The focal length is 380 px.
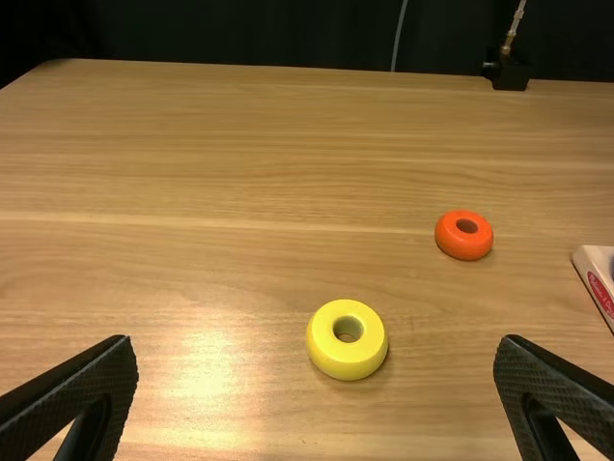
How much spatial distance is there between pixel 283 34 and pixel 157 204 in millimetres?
361

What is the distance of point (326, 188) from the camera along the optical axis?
0.352 m

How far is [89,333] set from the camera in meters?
0.236

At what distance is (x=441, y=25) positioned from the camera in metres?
0.535

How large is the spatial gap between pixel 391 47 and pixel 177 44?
323mm

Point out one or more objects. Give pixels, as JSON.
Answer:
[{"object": "yellow ring", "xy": [347, 361]}]

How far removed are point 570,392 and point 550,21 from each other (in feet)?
2.128

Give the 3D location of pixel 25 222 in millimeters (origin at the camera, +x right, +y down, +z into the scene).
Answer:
(-231, -6, 308)

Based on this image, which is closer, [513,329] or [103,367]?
[103,367]

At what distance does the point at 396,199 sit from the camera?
1.126 feet

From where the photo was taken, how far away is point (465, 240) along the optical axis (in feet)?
0.916

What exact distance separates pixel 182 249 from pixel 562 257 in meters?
0.297

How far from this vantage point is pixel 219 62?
0.583 metres

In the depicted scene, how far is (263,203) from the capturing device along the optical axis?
33.4 cm

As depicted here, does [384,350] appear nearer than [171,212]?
Yes

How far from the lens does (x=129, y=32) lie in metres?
0.561

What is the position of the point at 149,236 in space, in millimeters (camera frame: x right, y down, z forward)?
(-126, 5, 301)

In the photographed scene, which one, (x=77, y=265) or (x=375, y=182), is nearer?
(x=77, y=265)
